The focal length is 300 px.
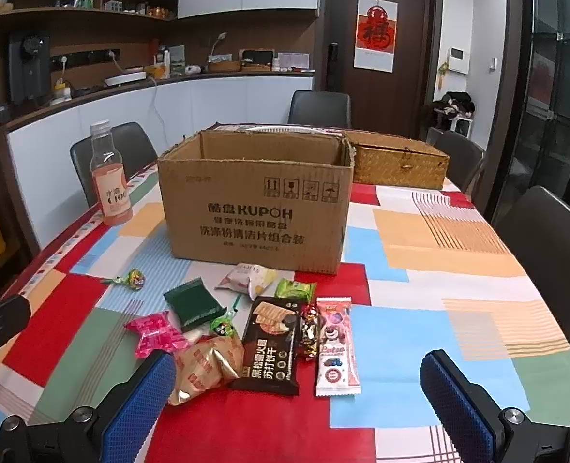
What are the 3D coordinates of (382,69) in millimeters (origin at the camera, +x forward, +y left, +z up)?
(2189, -800, 1408)

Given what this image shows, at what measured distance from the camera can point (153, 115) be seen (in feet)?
5.123

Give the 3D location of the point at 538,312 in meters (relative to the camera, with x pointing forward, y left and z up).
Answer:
(0.313, -0.378, -0.109)

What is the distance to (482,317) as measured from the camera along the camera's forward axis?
31.5cm

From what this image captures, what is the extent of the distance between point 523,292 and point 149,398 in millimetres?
502

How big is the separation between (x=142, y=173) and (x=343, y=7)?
7.525ft

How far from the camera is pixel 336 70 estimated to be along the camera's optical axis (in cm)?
225.6

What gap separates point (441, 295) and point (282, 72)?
6.559 ft

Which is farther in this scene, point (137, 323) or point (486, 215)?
point (486, 215)

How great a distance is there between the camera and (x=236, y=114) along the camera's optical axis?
2.088 metres

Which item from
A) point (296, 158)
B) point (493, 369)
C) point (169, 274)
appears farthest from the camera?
point (296, 158)

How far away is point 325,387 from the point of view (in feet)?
0.776

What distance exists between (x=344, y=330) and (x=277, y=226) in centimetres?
14.4

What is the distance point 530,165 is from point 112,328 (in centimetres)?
203.7

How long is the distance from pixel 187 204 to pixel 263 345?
195 mm

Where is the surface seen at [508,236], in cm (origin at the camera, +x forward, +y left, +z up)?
(57.1, -53.5, 0.3)

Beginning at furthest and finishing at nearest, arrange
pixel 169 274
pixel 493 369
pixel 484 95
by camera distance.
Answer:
pixel 484 95, pixel 169 274, pixel 493 369

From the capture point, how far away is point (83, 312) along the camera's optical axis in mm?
312

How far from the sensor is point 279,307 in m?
0.314

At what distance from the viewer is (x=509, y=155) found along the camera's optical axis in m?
1.534

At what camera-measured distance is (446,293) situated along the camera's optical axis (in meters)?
0.357

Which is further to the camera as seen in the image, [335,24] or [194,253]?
[335,24]
